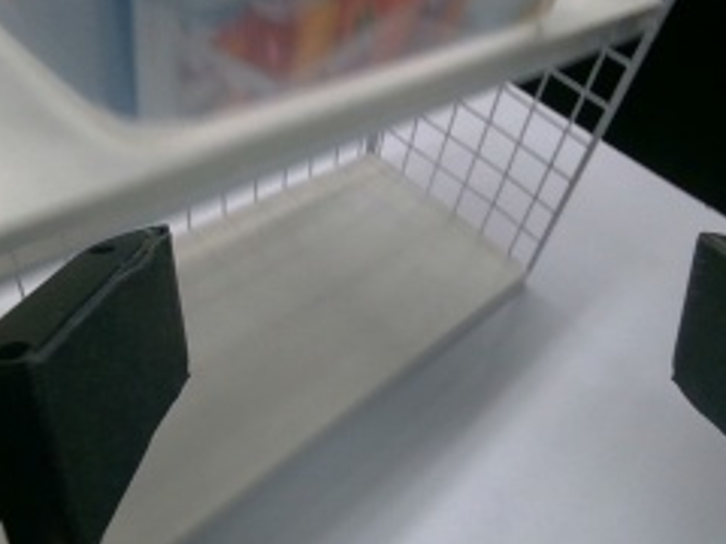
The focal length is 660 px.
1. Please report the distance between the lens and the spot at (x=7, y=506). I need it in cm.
8 centimetres
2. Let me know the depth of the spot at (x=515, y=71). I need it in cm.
24 centimetres
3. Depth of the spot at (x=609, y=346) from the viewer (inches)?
17 inches
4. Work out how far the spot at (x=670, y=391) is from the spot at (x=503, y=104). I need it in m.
0.32 metres
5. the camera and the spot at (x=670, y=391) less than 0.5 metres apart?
Yes
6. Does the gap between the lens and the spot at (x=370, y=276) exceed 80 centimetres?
No
